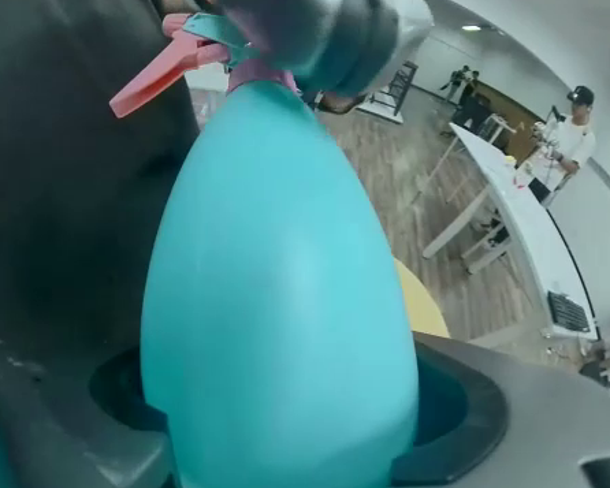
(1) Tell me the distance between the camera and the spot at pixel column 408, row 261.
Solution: around 1.77 meters
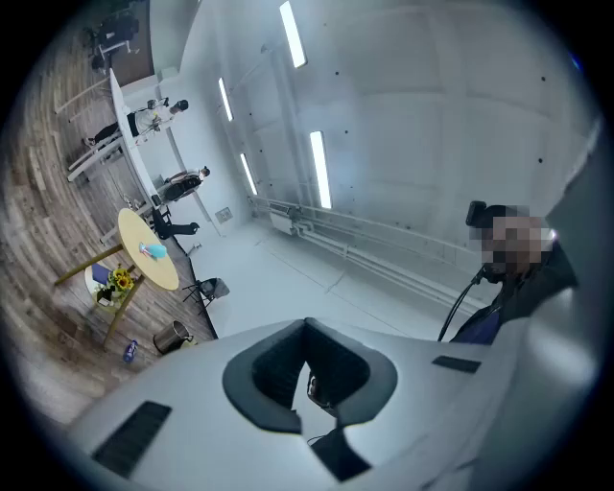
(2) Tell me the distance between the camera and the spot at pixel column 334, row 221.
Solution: around 4.19 meters
